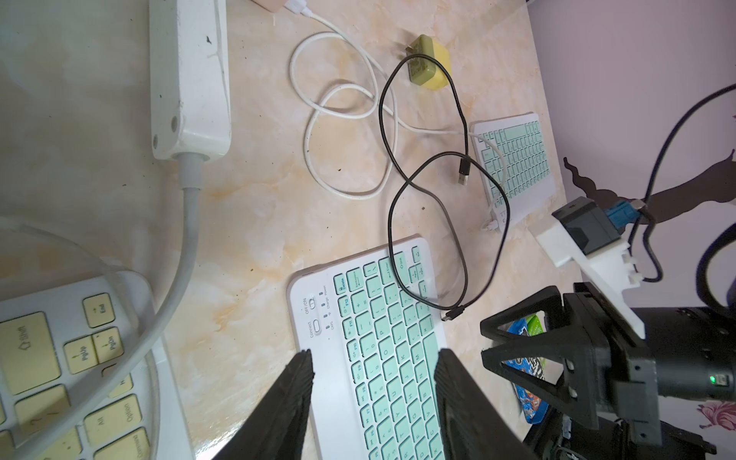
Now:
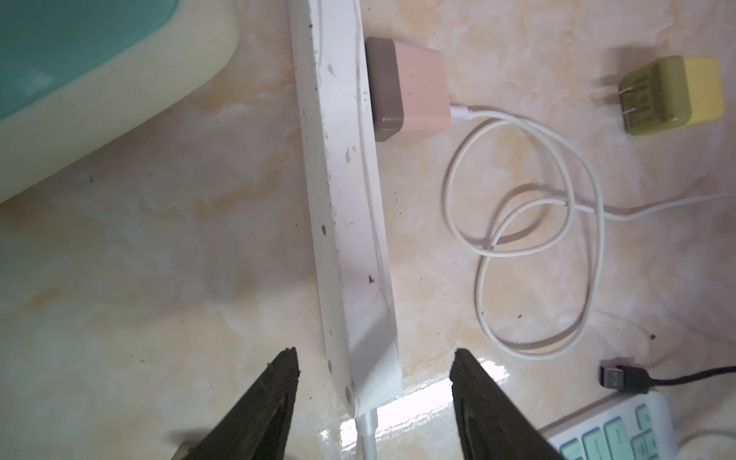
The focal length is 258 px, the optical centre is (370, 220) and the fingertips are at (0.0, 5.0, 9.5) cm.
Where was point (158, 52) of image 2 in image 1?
out of view
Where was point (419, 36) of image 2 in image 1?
out of view
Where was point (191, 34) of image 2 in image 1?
out of view
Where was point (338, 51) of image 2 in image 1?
out of view
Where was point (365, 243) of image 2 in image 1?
[205, 11]
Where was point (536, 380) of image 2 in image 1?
[348, 217]
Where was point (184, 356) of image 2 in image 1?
out of view
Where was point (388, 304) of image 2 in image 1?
[221, 69]
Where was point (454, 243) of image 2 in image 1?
[292, 96]
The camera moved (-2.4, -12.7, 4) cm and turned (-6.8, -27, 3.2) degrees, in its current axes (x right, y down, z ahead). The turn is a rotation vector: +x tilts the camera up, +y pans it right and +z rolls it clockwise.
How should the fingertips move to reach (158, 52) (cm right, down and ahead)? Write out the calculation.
Match in image 1: out of view, so can't triangulate
Depth by eye ≈ 10.6 cm
Right of the camera ≈ -8.8 cm
Down from the camera ≈ -6.5 cm
Offset = (right, down, depth) - fingertips = (-8.8, -6.5, 10.6) - (0.0, 5.0, 9.5) = (-8.8, -11.5, 1.1) cm
Is that point where the fingertips would close? no
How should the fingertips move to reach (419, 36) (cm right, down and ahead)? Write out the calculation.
Match in image 1: out of view, so can't triangulate
Depth by eye ≈ 15.9 cm
Right of the camera ≈ 3.0 cm
Down from the camera ≈ -10.6 cm
Offset = (right, down, depth) - fingertips = (3.0, -10.6, 15.9) - (0.0, 5.0, 9.5) = (3.0, -15.6, 6.4) cm
Is that point where the fingertips would close? no
